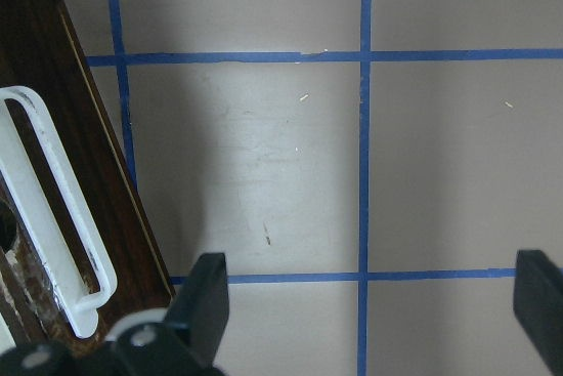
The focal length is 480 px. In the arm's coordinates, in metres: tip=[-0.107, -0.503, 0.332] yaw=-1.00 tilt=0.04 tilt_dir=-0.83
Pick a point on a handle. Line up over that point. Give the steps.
Handle: pixel (80, 305)
Where the gripper would land: (340, 119)
Gap right in the image ≈ -0.193 m
Gap up in the image ≈ -0.108 m
Image right, in the arm's axes = (cos(yaw), sin(yaw)) = (cos(-1.00), sin(-1.00)) = (0.540, -0.841)
Image up, in the arm's axes = (-sin(yaw), cos(yaw)) = (0.841, 0.540)
Move = gap right · image right + gap up · image up = -0.193 · (0.540, -0.841) + (-0.108) · (0.841, 0.540) = (-0.195, 0.104) m
New position = tip + move = (-0.107, -0.503) + (-0.195, 0.104) = (-0.302, -0.399) m
Length of the move = √((-0.195)² + 0.104²) = 0.221 m
Lined up before moving (within 0.02 m)? 0.221 ≥ 0.02, so no
